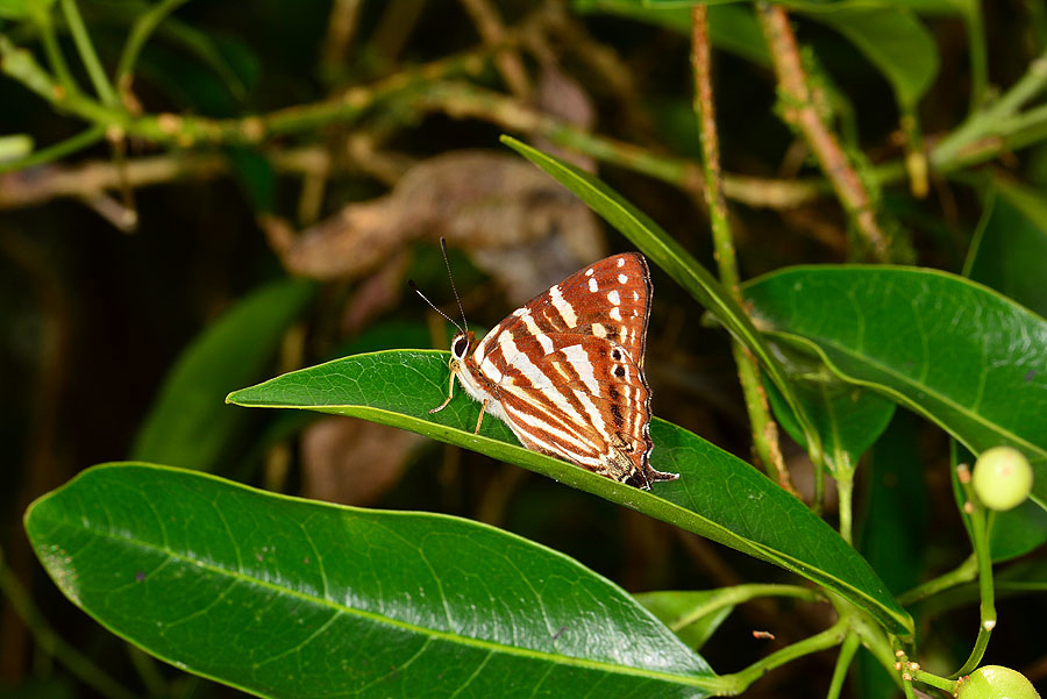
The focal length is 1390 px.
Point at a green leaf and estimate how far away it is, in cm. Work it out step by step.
Location: (683, 453)
Opposite edges: (236, 392), (906, 615)
Apparent size = √((906 - 236)² + (615 - 392)²) = 706 px
Real size ≈ 6.9 cm
Distance from the camera = focal length · real size / apparent size = 1390 · 6.9 / 706 = 13.6 cm
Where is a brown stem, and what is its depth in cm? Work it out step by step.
Location: (726, 249)
Opposite edges: (691, 8), (782, 486)
Apparent size = √((782 - 691)² + (486 - 8)²) = 487 px
Real size ≈ 5.5 cm
Distance from the camera = focal length · real size / apparent size = 1390 · 5.5 / 487 = 15.7 cm
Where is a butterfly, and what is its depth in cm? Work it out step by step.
Location: (571, 371)
Opposite edges: (555, 285), (590, 469)
Apparent size = √((590 - 555)² + (469 - 285)²) = 187 px
Real size ≈ 2.1 cm
Distance from the camera = focal length · real size / apparent size = 1390 · 2.1 / 187 = 15.6 cm
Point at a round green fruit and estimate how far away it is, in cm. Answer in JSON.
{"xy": [1002, 478], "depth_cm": 12.4}
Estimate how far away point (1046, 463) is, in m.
0.151
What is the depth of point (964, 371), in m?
0.158
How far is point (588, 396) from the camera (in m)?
0.158
